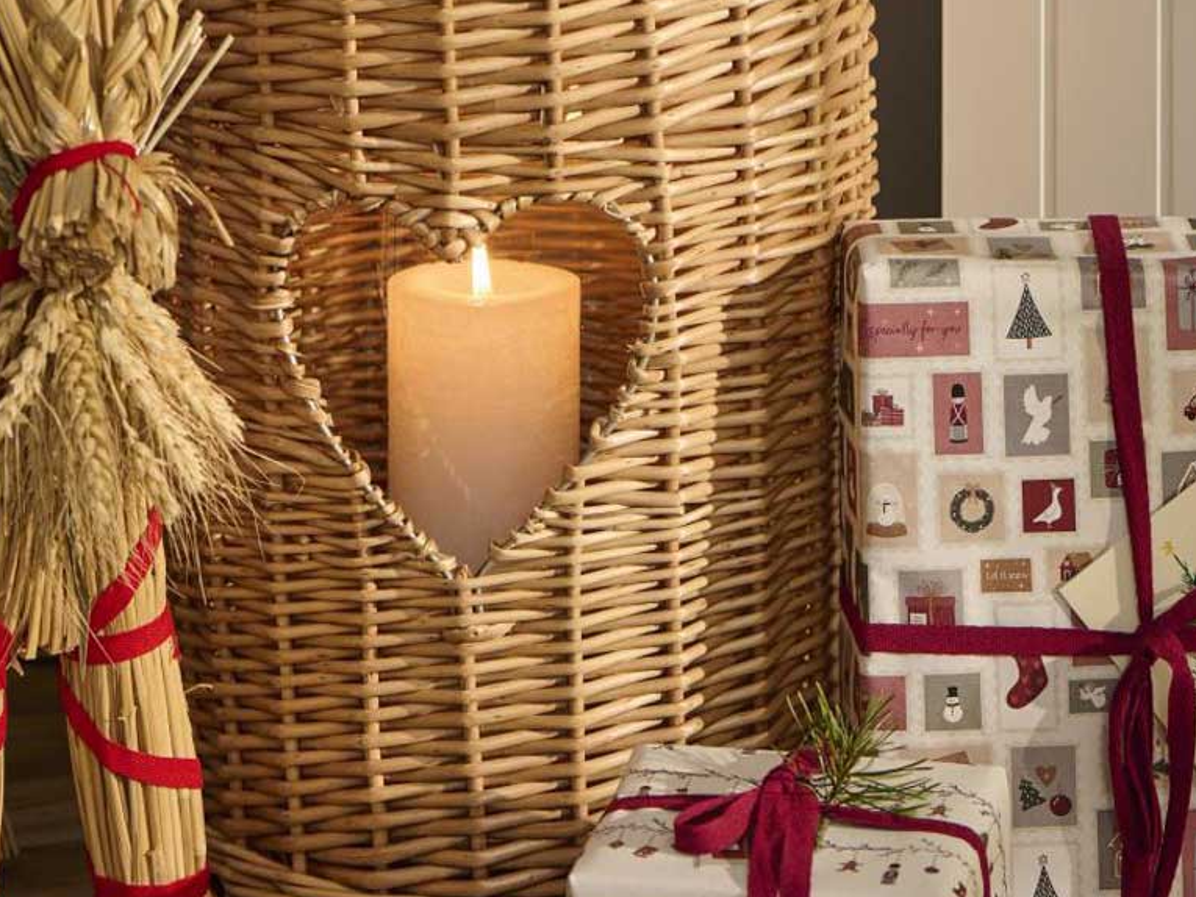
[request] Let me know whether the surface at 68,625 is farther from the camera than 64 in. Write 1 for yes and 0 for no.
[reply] 0
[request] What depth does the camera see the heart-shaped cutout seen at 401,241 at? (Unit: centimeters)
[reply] The depth is 133.3 cm.
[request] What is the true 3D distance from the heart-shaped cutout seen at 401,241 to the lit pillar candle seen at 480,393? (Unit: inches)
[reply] Around 6.1 in.
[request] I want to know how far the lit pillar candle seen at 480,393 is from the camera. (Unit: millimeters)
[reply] It's about 1194 mm away.
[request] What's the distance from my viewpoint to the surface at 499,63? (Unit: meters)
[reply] That's 1.110 m.
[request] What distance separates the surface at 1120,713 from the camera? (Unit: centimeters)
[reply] Around 111.1 cm.
